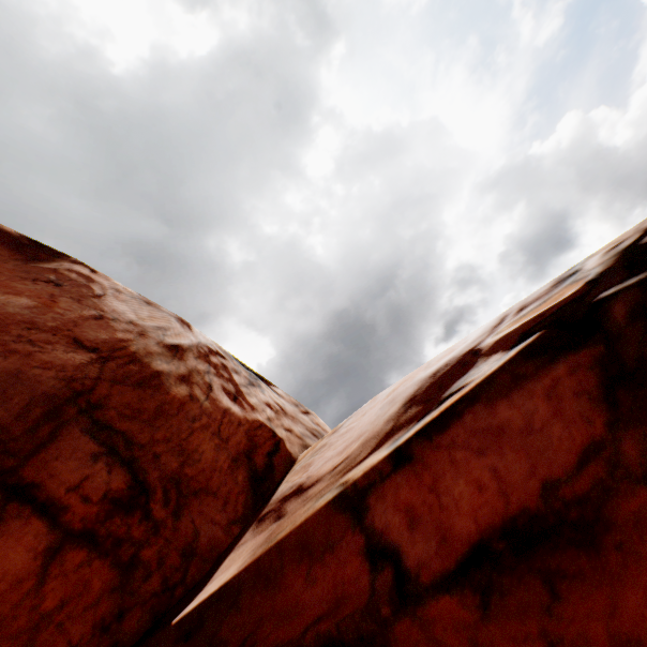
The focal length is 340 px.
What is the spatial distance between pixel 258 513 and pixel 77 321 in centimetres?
456

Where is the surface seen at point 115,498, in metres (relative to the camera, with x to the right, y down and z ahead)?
(-2.83, 2.39, 4.62)

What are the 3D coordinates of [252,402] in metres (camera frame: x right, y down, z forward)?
(-1.65, 1.85, 7.92)

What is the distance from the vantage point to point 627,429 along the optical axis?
2.69 meters

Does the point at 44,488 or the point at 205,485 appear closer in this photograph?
the point at 44,488

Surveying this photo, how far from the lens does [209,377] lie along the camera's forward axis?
728cm

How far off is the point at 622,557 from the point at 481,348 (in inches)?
104

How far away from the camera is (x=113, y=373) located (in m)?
5.44

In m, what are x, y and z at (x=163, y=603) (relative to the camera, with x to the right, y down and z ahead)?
(-2.10, 3.69, 4.43)

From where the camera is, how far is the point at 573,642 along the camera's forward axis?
216 cm

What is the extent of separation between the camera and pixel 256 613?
3.41 m

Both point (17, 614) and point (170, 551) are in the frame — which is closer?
point (17, 614)

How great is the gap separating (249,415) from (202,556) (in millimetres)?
2788

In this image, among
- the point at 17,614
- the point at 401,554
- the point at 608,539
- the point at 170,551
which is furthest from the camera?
the point at 170,551

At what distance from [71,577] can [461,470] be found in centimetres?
468

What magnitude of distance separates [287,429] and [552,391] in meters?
5.91

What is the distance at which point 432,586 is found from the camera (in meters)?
2.73

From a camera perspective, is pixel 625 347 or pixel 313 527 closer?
pixel 625 347

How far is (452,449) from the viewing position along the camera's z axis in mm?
3323

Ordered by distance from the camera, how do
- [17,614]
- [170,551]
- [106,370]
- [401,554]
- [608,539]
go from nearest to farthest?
[608,539]
[401,554]
[17,614]
[170,551]
[106,370]

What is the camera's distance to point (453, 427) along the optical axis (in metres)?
3.45

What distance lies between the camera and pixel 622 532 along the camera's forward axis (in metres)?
2.35

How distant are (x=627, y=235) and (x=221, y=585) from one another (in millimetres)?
6602
